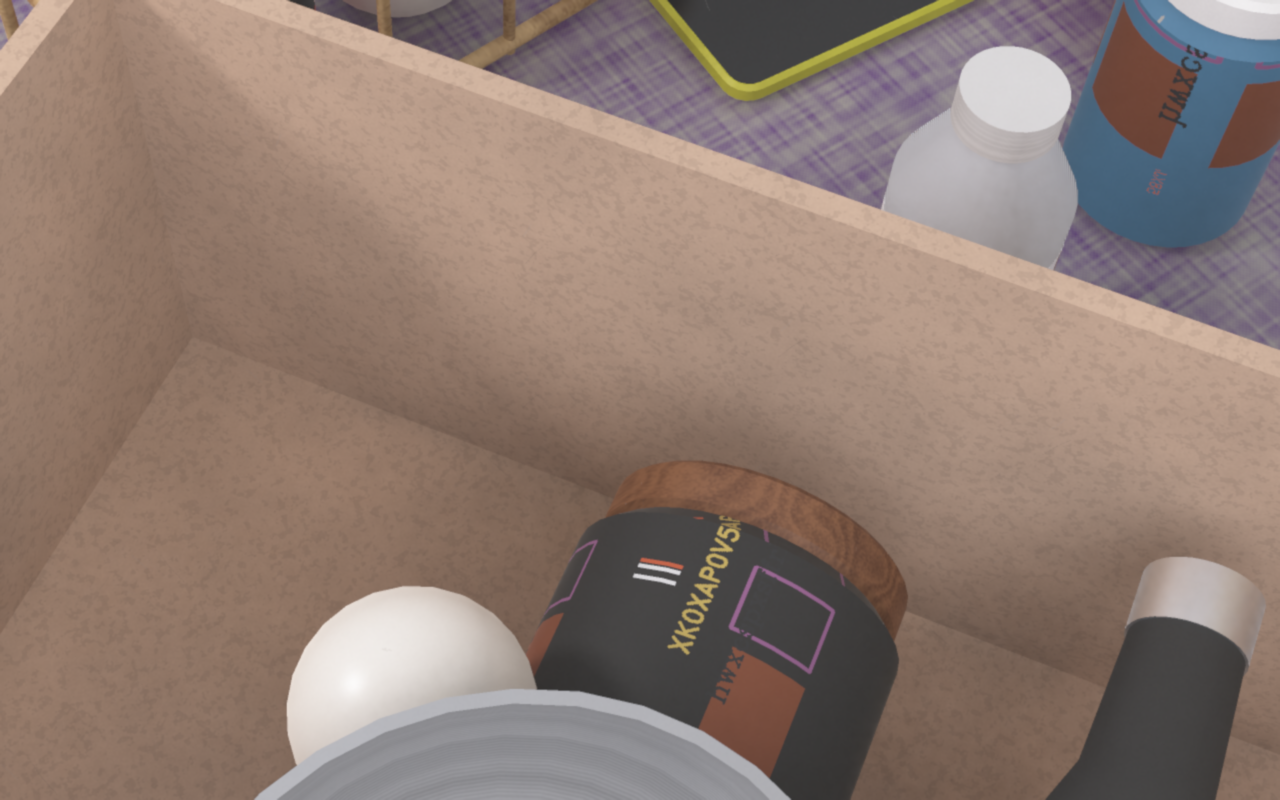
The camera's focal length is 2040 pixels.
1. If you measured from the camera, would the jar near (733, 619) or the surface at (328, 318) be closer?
the jar near (733, 619)
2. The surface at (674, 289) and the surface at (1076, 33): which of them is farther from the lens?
the surface at (1076, 33)
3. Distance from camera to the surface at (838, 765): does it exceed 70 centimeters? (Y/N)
N
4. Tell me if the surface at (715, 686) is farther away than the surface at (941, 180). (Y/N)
N
